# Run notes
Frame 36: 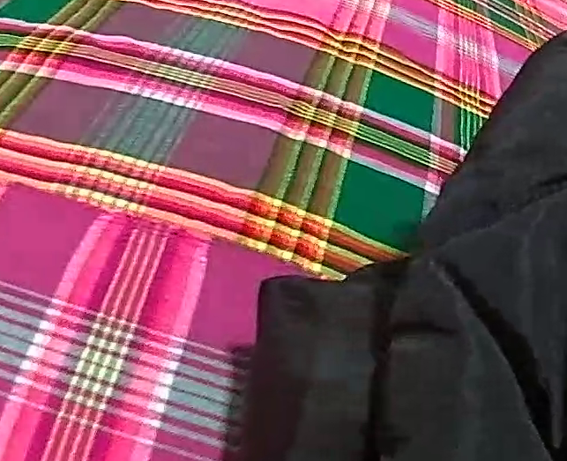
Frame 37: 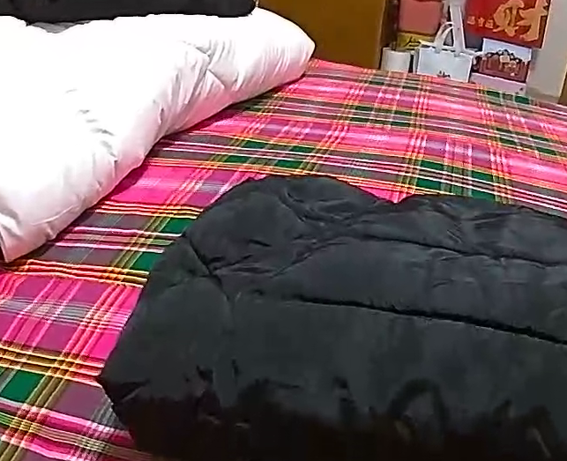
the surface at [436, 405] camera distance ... 10.6 inches.
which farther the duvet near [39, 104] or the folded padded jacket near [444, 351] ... The duvet.
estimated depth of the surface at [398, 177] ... 29.2 inches.
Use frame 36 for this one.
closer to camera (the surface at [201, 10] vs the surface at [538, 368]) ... The surface at [538, 368].
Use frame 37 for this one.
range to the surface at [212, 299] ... 13.4 inches.
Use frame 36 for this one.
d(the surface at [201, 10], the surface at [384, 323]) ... 8.4 inches.
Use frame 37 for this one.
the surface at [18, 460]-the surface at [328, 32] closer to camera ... The surface at [18, 460].
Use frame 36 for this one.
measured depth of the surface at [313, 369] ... 4.6 inches.
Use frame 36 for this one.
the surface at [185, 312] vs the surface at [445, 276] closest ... The surface at [445, 276].
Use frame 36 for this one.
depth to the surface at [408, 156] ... 8.8 inches.
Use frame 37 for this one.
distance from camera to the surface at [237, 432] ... 11.5 inches.
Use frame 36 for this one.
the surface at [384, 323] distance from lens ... 4.9 inches.
